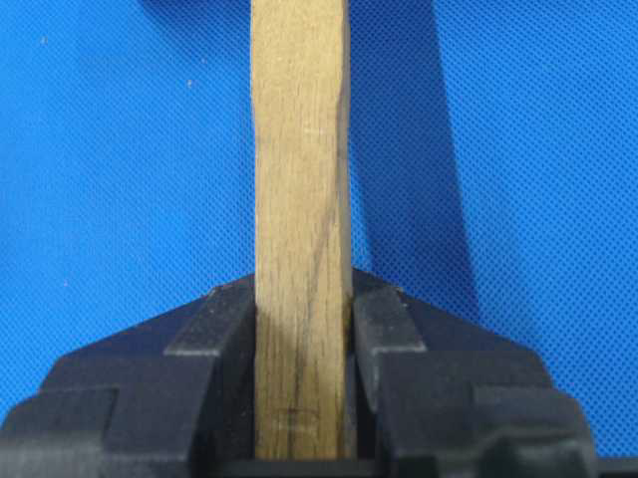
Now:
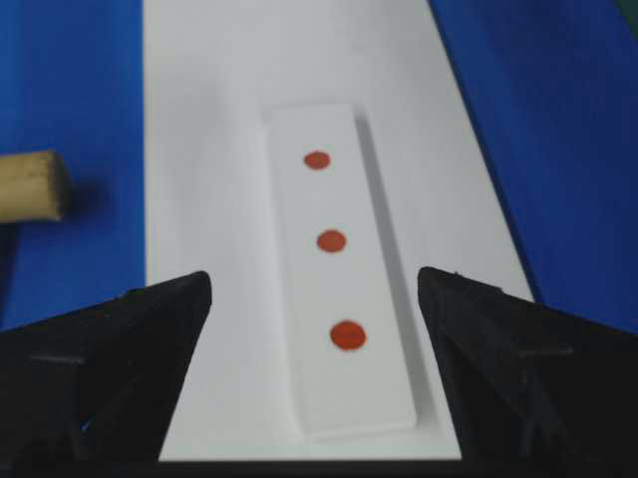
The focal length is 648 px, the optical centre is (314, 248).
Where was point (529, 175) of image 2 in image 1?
out of view
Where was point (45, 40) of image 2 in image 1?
out of view
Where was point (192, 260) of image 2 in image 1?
out of view
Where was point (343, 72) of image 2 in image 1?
out of view
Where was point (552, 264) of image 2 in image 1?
out of view
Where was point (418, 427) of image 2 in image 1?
out of view
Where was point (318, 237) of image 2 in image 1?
out of view
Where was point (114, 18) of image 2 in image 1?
out of view
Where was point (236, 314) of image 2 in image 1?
out of view
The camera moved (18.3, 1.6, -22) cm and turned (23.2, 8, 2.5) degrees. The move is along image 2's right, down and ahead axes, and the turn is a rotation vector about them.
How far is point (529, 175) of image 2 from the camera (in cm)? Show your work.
Match in image 1: out of view, so can't triangulate
Depth ~ 42.9 cm
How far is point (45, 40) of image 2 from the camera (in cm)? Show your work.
Match in image 1: out of view, so can't triangulate
Depth ~ 50.3 cm
